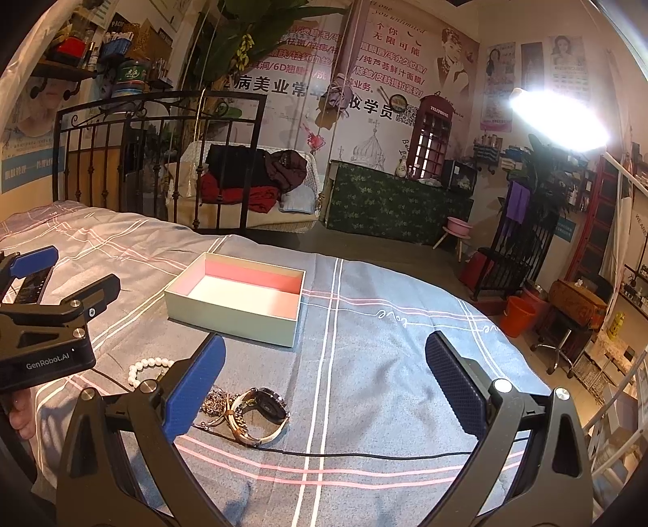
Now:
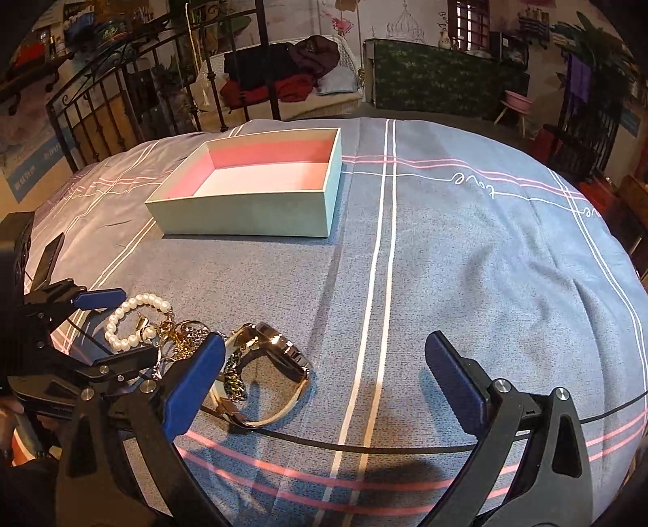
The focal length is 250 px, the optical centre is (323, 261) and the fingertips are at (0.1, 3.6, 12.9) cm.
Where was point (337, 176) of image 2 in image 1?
[299, 306]
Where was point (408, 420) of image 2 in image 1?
[343, 442]
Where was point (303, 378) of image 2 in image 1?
[284, 419]
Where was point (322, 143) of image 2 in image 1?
[291, 279]
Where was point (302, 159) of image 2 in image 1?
[274, 287]
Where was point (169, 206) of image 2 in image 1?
[179, 299]
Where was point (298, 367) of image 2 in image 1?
[283, 412]
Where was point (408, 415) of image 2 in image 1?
[343, 440]
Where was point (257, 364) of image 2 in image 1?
[253, 413]
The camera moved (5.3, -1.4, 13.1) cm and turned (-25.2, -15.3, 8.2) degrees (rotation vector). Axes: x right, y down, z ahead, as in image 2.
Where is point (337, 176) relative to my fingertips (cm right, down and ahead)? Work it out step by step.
In image 1: (299, 306)
Lens distortion: small
With the camera's turn undone = (299, 306) rotated by (25.2, 15.3, -8.2) degrees = (366, 192)
Shift in x = 366 − 337 = 29 px
Pixels from centre = 366 − 323 = 43 px
Depth = (focal length × move right − pixels from centre × move ahead) / shift = (250 × 5.3 − 43 × 13.1) / 29 = (1325 − 563.3) / 29 = 761.7 / 29 = 26.3 cm
Right of the camera ≈ 1.5 cm
Down from the camera ≈ -9.4 cm
Offset = (right, down, depth) − fingertips = (1.5, -9.4, 26.3) − (0.1, 3.6, 12.9) = (1.4, -13.0, 13.4) cm
If I closed now, would that point be between the fingertips? no
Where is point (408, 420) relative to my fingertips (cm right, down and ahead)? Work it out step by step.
In image 1: (343, 442)
Lens distortion: too large to triangulate
Depth by eye ≈ 11.0 cm
Right of the camera ≈ 4.7 cm
Down from the camera ≈ 8.7 cm
Offset = (right, down, depth) − fingertips = (4.7, 8.7, 11.0) − (0.1, 3.6, 12.9) = (4.6, 5.1, -1.9) cm
If I closed now, would that point be between the fingertips? no
